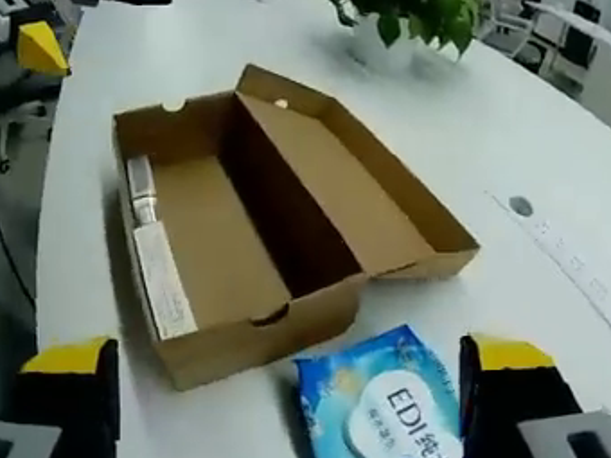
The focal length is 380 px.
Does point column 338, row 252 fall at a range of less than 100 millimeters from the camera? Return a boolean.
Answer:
false
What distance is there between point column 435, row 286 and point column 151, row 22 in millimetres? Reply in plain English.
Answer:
roughly 984 millimeters
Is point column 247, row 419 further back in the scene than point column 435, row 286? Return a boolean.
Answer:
false
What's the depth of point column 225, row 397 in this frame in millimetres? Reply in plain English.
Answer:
Estimated at 278 millimeters.
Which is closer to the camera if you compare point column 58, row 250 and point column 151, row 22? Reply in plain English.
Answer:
point column 58, row 250
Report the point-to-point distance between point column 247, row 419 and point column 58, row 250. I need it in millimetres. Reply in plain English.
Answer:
I'd say 264 millimeters.
